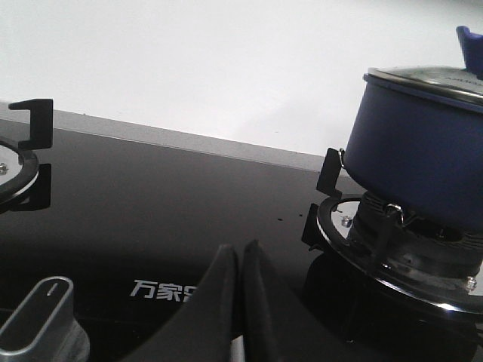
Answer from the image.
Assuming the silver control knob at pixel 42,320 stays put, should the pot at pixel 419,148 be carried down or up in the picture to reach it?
down
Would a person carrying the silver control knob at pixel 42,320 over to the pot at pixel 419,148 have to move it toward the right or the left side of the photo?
right
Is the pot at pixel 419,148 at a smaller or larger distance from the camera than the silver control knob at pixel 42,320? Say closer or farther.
farther
